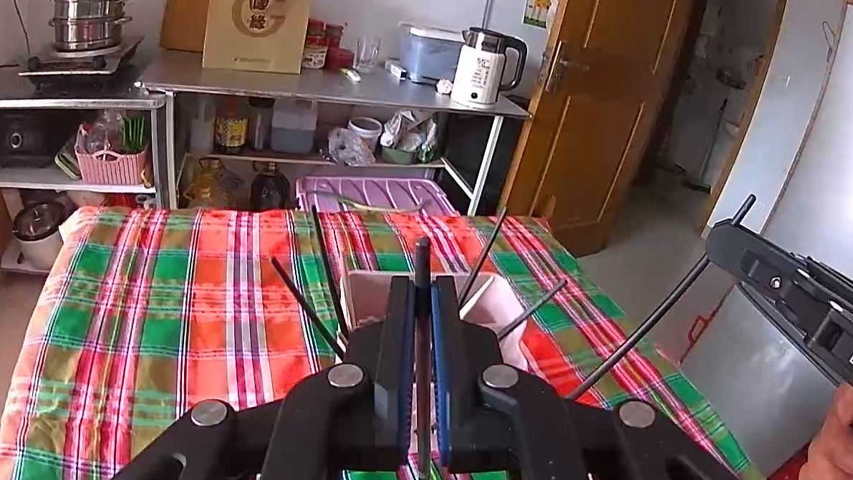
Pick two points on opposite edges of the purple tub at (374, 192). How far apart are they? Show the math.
True size: about 54.1 cm
Edge pixels: (295, 192), (445, 196)
Apparent size = sqrt((445 - 295)^2 + (196 - 192)^2) = 150 px
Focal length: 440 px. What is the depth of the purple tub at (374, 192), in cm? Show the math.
Distance from the camera = focal length * true size / apparent size = 440 * 54.1 / 150 = 158.7 cm
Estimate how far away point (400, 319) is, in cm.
9.7
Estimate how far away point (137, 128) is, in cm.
104.0
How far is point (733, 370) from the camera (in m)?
0.90
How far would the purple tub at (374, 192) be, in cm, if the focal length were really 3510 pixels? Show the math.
Distance from the camera = focal length * true size / apparent size = 3510 * 54.1 / 150 = 1265.9 cm
